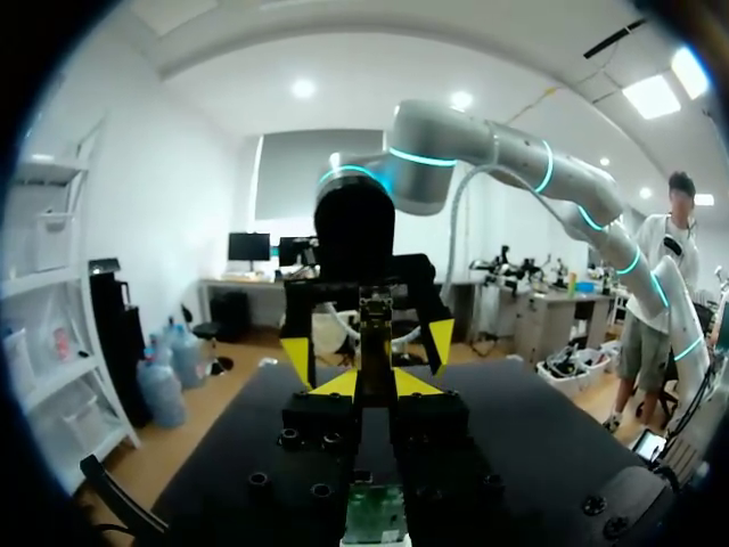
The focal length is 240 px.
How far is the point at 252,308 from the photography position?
2764 mm

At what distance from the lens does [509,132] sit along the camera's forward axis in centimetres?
25.6

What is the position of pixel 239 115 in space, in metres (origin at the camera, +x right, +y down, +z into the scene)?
(-1.535, -1.859, 1.945)

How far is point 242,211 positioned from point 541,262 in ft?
13.19

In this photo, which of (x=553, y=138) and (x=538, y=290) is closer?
(x=538, y=290)

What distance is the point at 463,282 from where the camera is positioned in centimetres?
237.2

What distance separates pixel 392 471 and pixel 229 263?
3.09 metres

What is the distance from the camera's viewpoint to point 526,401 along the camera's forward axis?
1.211ft

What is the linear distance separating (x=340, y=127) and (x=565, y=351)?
3.31 m

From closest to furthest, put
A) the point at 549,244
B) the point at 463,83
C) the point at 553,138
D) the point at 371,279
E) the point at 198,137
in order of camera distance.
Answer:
the point at 371,279
the point at 463,83
the point at 198,137
the point at 553,138
the point at 549,244

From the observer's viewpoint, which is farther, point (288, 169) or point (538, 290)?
point (288, 169)

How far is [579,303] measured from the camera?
1.63 meters

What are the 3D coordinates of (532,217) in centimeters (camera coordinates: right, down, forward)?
(211.1, -83.2, 265.1)

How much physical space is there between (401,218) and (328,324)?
1718mm

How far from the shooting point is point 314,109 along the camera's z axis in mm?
2110

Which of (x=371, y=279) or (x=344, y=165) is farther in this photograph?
(x=344, y=165)

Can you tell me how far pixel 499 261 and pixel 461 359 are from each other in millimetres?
1033

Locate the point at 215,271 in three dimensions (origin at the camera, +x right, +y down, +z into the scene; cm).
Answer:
(-190.7, -8.9, 243.8)

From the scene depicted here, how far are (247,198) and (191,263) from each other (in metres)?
1.16

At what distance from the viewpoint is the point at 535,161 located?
0.860 ft

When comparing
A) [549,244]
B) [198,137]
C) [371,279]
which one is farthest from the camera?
[549,244]

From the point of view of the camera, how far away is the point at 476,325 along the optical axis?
248.4 centimetres

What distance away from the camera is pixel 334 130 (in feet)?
8.48
